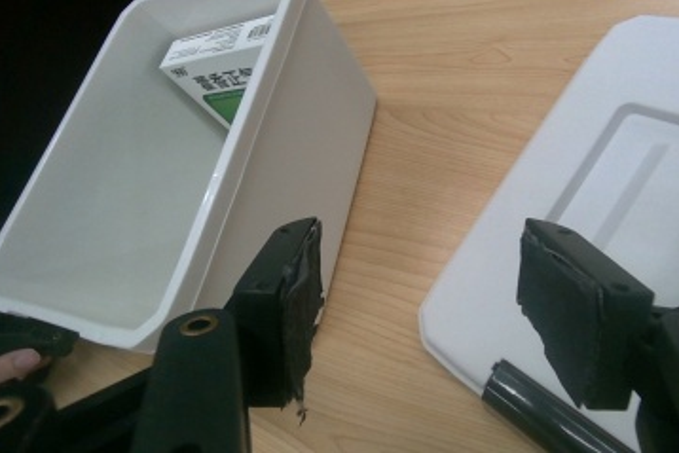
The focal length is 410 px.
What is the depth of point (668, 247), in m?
0.193
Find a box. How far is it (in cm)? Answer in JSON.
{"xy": [219, 74], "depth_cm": 31.4}
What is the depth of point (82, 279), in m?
0.288
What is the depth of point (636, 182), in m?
0.212
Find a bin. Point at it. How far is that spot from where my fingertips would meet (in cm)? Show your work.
Where the fingertips would meet: pixel (417, 249), depth ~ 11.2 cm
Bin: pixel (126, 188), depth ~ 31.6 cm
Forward = object depth - fingertip depth = 31.6 - 11.2 = 20.4 cm
Right of the fingertips ~ -20.8 cm
Down from the fingertips ~ -3.5 cm
Straight-line distance = sqrt(forward**2 + right**2 + down**2) = sqrt(20.4**2 + (-20.8)**2 + (-3.5)**2) = 29.3 cm
